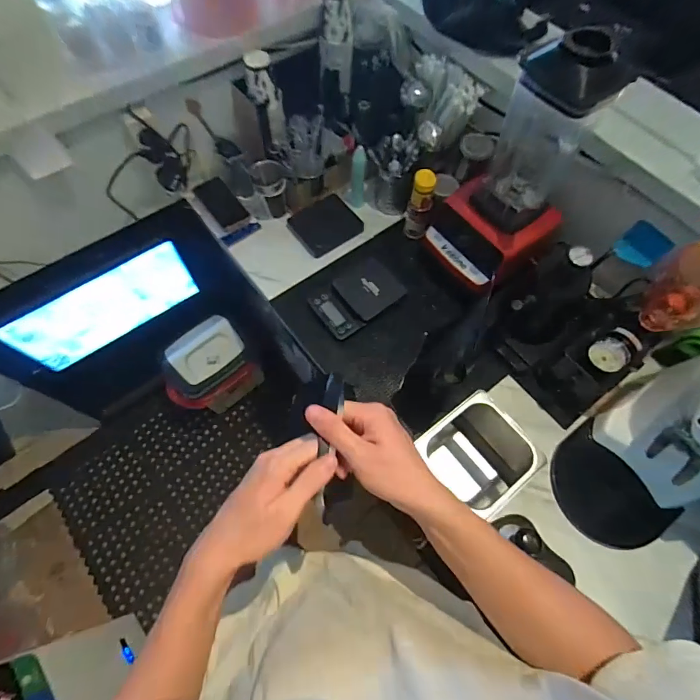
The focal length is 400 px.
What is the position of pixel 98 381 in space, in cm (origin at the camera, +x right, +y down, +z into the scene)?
(-93.5, 11.8, 150.0)

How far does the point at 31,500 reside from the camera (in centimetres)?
139.7

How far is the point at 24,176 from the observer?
0.749 metres

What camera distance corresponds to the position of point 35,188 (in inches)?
30.60

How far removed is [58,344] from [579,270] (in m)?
1.233

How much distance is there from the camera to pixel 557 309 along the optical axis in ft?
2.399

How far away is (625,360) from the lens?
0.643m

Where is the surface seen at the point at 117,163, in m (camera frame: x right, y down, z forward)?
(-0.470, -0.378, 0.817)

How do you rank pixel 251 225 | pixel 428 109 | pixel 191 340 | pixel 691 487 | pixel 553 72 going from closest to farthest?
pixel 553 72 → pixel 691 487 → pixel 428 109 → pixel 251 225 → pixel 191 340

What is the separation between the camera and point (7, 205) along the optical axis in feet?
2.557

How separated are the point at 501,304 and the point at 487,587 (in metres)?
0.573

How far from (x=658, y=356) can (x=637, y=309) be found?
0.832 ft

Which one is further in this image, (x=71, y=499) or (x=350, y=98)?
(x=71, y=499)

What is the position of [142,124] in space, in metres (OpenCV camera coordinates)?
(-0.400, -0.434, 0.776)

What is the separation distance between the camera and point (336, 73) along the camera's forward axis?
2.949ft

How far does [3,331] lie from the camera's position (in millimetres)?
942

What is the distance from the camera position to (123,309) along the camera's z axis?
113.4cm

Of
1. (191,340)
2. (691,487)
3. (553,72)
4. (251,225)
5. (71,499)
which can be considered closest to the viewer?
(553,72)

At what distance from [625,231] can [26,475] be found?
6.283 ft

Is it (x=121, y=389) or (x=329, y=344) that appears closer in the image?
(x=329, y=344)

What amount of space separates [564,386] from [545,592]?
0.517m

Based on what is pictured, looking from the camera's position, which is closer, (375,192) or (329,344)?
(329,344)

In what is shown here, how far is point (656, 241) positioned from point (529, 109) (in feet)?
1.125
